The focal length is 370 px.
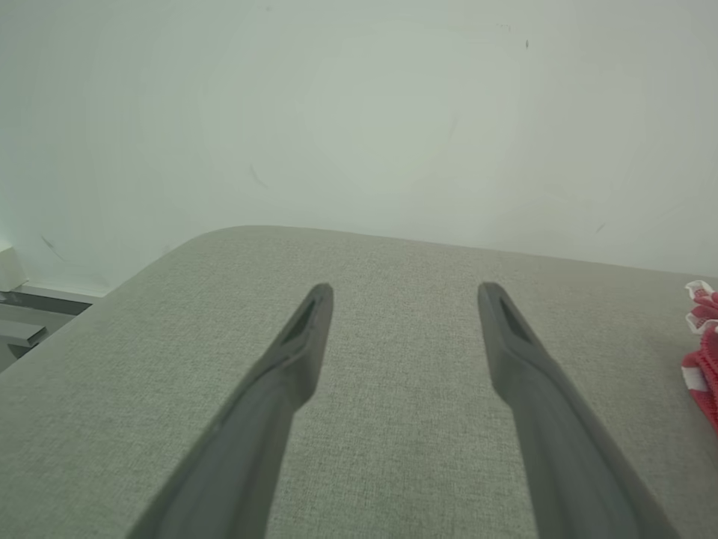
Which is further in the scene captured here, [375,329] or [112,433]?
[375,329]

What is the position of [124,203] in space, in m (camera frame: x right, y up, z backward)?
(-0.415, 0.118, -0.683)

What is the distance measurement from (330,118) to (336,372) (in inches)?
16.46

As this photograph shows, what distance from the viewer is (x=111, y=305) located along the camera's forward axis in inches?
13.89

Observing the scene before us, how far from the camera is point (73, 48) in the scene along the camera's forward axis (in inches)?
22.68

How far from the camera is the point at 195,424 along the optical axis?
22.7 cm

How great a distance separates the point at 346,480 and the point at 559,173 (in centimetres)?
51.7

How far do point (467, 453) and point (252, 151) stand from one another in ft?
1.77

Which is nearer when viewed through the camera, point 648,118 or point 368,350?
point 368,350

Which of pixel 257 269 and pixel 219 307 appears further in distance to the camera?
pixel 257 269

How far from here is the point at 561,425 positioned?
0.206ft

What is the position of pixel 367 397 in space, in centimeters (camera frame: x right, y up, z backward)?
(0.6, -8.2, -23.5)

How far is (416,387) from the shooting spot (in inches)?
9.46

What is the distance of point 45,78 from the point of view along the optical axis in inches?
23.90

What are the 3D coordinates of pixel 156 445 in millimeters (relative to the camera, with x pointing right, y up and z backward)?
(-113, -99, -217)

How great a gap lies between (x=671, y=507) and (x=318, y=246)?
0.37 m

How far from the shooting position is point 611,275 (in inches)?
15.17

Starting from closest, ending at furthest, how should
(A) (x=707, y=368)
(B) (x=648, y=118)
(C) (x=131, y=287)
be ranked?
(A) (x=707, y=368) → (C) (x=131, y=287) → (B) (x=648, y=118)

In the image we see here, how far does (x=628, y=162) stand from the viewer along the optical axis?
0.49m

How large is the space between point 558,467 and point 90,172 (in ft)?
2.67

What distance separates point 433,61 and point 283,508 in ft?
1.72

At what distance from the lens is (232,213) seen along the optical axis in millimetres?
652

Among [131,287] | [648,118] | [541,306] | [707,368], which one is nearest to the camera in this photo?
[707,368]
